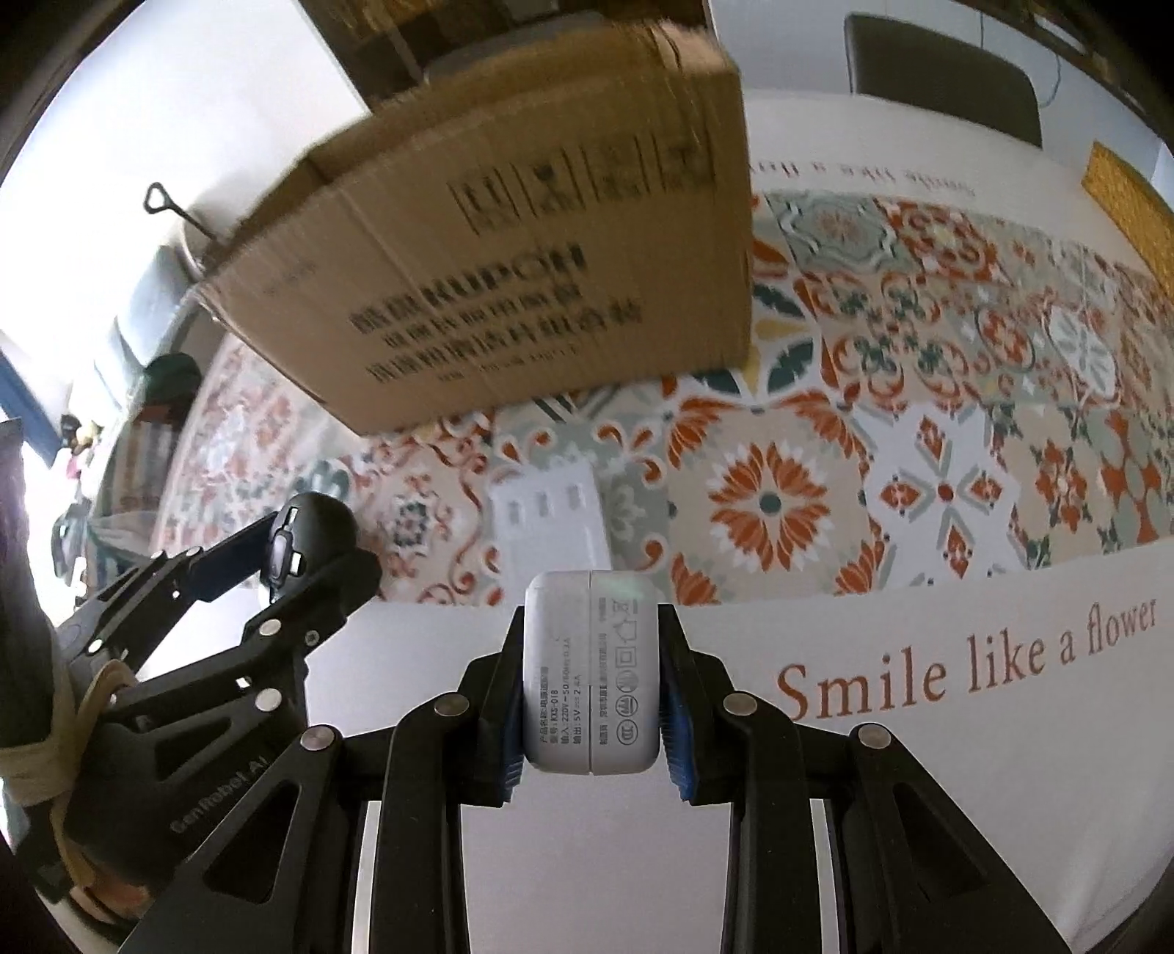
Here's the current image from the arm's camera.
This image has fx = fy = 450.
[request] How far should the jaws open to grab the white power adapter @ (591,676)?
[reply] about 27 millimetres
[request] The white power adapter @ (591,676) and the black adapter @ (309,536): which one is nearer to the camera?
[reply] the white power adapter
